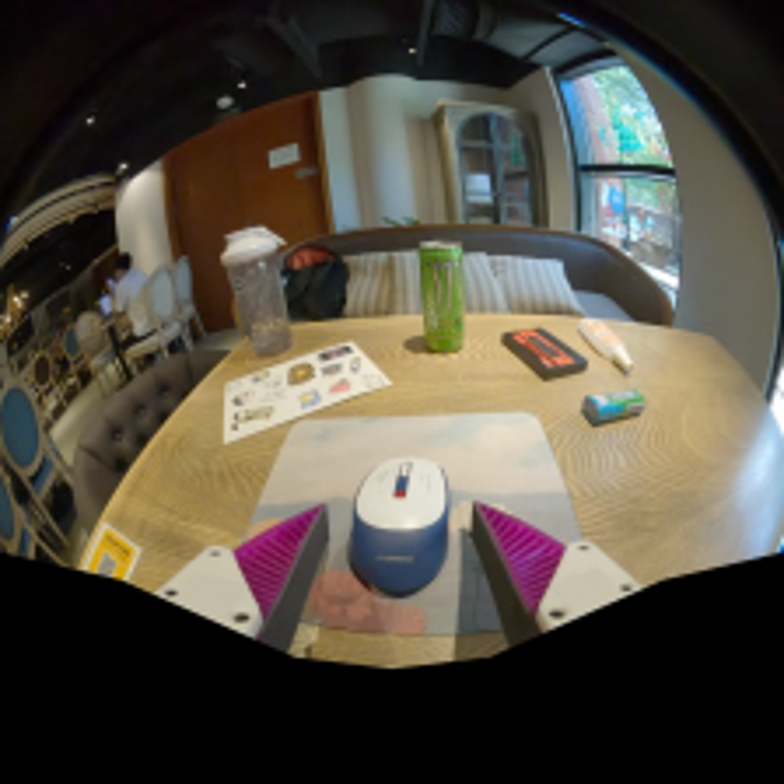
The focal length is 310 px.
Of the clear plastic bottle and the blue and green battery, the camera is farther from the clear plastic bottle.
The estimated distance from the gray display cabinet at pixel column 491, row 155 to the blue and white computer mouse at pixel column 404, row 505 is 107.3 inches.
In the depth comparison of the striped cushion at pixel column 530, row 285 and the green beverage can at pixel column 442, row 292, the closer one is the green beverage can.
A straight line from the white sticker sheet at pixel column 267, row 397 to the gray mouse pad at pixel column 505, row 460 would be 12.0 inches long.
